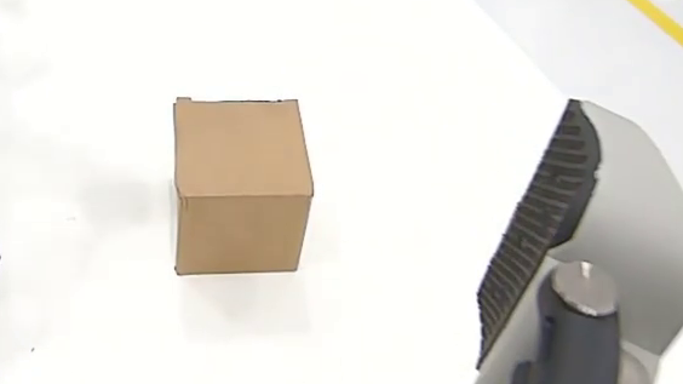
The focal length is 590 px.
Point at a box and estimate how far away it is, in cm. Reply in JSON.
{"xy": [240, 155], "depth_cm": 35.1}
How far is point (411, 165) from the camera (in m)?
0.47
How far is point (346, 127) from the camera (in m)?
0.50
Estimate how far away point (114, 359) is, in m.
0.34
